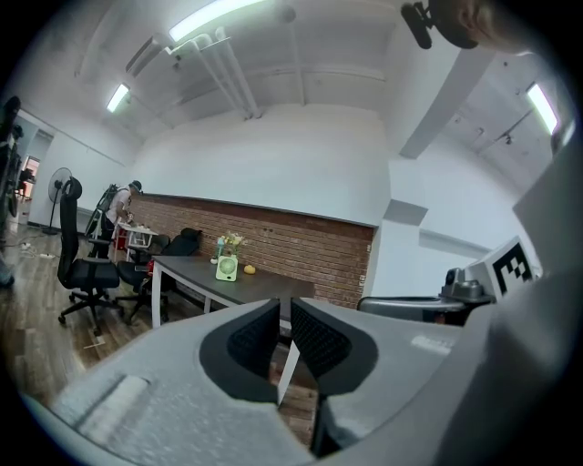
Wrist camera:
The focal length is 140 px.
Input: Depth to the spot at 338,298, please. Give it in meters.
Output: 1.26 meters
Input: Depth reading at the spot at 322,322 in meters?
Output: 0.07 meters
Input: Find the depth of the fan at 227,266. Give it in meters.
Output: 0.88 meters
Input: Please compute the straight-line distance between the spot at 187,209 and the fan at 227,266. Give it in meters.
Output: 1.55 meters
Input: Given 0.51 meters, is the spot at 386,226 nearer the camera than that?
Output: no
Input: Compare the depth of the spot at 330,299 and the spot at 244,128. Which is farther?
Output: the spot at 244,128
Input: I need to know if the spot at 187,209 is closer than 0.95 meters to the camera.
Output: no
